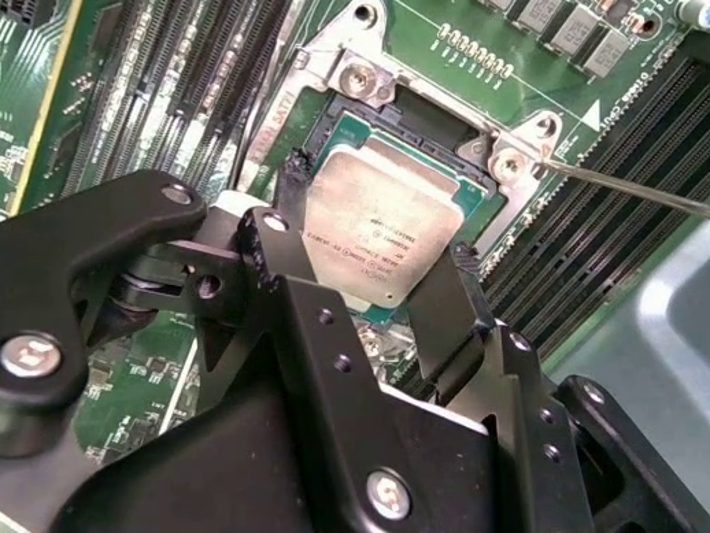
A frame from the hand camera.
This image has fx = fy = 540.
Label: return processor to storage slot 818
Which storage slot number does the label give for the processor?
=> Slot 818
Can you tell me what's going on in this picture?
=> A black gripper is holding a computer processor over a socket on a green circuit board. Long dark slots run along both sides of the socket, and a thin metal rod sticks out to the right.
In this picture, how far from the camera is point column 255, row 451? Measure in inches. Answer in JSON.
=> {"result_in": 2.6}
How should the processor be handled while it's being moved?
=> Hold it gently by its edges and avoid touching the contacts underneath.
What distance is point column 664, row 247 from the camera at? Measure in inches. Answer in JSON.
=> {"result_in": 6.7}
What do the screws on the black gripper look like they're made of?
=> They look like they're made of shiny silver-coloured metal.
